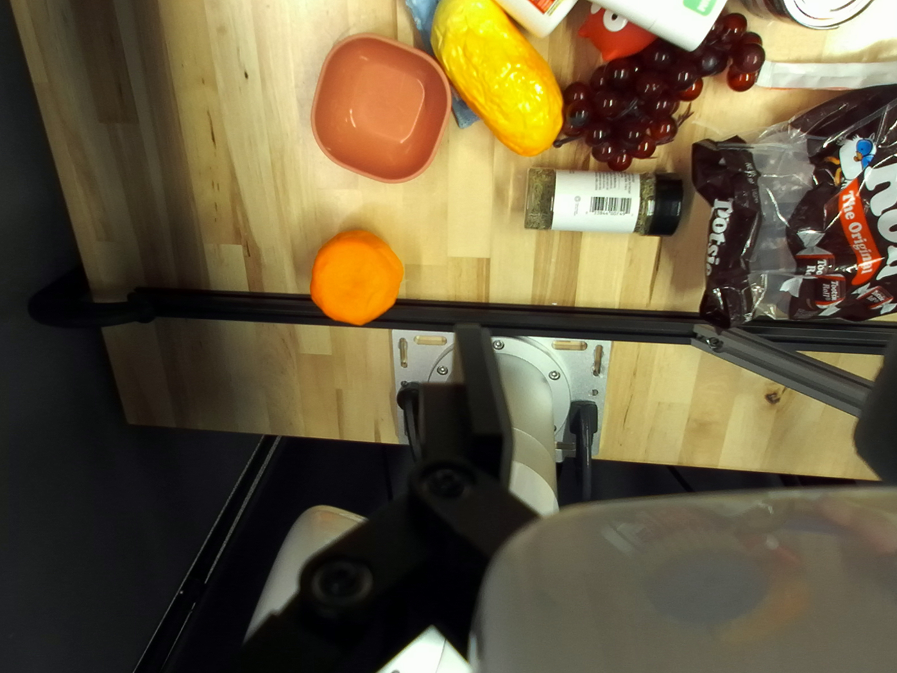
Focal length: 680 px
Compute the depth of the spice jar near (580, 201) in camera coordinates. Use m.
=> approximately 0.474m
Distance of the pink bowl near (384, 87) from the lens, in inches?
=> approximately 19.3in
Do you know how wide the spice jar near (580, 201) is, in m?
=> approximately 0.041m
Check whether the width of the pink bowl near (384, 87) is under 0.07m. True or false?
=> false
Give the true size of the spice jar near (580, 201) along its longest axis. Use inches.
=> approximately 4.2in
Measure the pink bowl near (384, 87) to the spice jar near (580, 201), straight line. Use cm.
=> approximately 16.2cm
